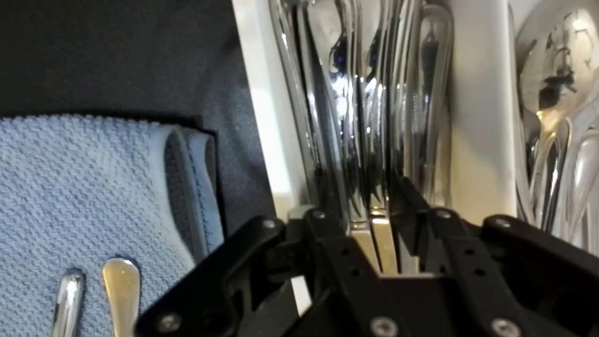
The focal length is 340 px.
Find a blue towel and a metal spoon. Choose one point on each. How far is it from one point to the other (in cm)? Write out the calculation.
Blue towel: at (106, 178), depth: about 17.1 cm
Metal spoon: at (119, 269), depth: about 18.9 cm
Difference in the image plane: about 5.1 cm
Depth difference = 18.9 - 17.1 = 1.8 cm
Straight-line distance = sqrt(difference in the image plane^2 + depth difference^2) = sqrt(5.1^2 + 1.8^2) = 5.4 cm
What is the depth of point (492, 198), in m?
0.153
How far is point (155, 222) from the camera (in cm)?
17.4
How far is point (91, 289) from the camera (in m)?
0.194
